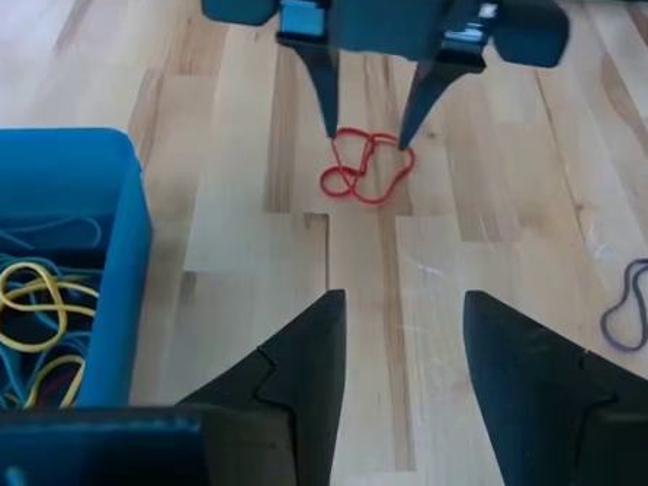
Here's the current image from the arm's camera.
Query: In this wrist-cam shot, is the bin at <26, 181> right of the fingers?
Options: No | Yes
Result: No
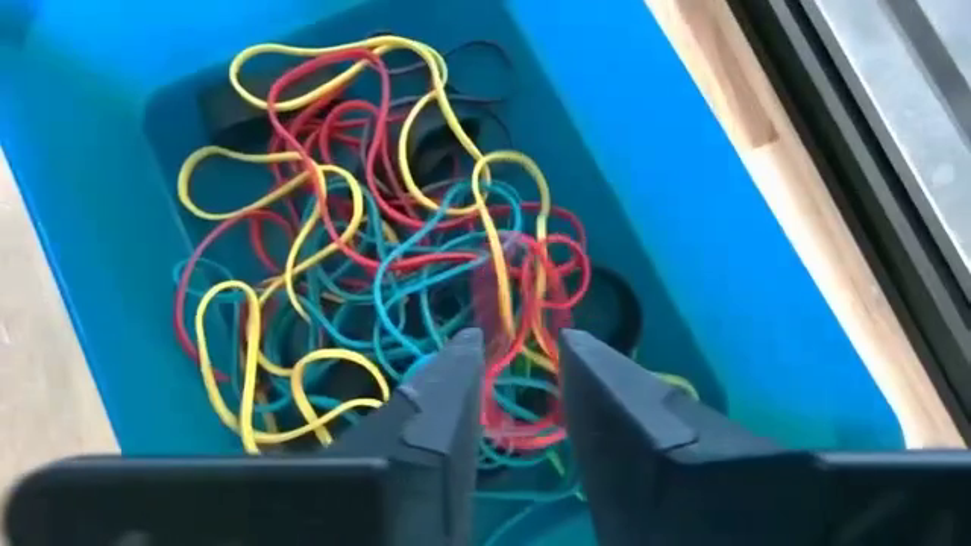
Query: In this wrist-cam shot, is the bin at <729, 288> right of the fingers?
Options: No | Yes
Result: Yes
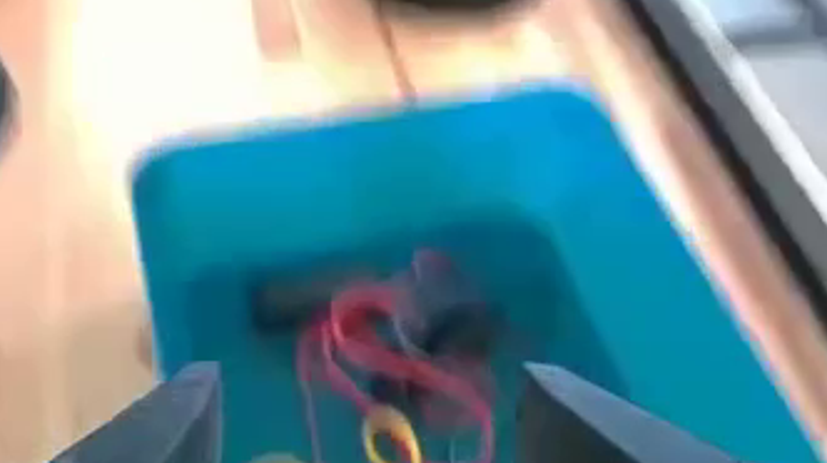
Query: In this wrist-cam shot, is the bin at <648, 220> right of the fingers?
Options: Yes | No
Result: Yes
